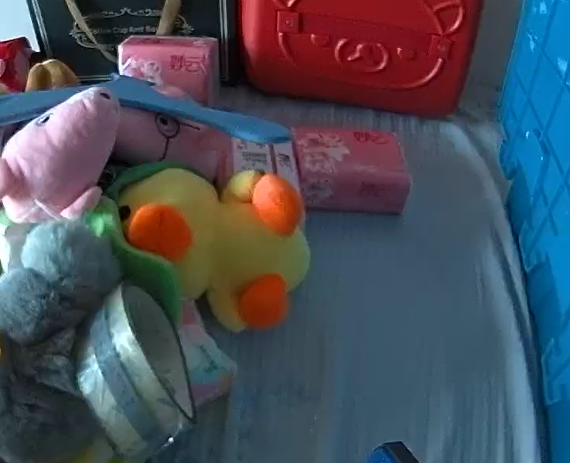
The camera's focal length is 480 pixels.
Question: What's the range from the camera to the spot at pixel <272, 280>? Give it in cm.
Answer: 36.5 cm

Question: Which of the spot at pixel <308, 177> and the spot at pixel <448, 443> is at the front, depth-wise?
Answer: The spot at pixel <448, 443>

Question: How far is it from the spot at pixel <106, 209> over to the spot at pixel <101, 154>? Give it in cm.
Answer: 4.1 cm

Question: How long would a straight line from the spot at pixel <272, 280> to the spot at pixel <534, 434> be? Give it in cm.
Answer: 26.1 cm

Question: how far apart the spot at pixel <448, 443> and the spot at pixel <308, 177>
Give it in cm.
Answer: 26.8 cm

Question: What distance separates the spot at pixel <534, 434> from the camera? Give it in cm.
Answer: 34.1 cm

